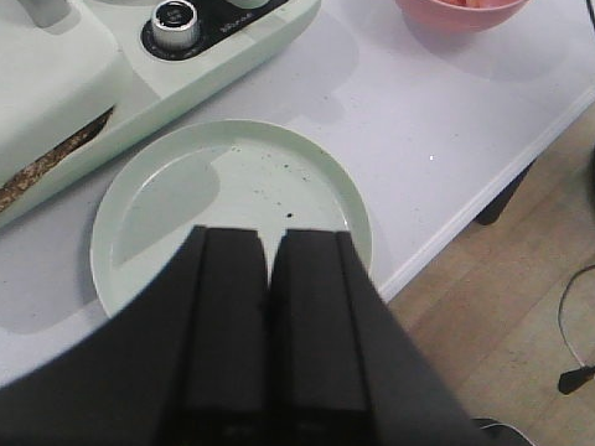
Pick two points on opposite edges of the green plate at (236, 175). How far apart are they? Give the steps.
Actual size ≈ 18.1 cm
Edges: (91, 232), (349, 177)
Size in pixels = √((349 - 91)² + (232 - 177)²) = 264 px
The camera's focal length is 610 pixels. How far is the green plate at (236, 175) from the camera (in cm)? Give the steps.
Distance = focal length × actual size / size in pixels = 610 × 18.1 / 264 = 41.8 cm
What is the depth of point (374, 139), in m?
0.477
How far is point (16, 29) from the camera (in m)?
0.369
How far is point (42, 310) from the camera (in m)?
0.390
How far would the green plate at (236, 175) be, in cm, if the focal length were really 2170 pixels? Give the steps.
Distance = focal length × actual size / size in pixels = 2170 × 18.1 / 264 = 148.8 cm
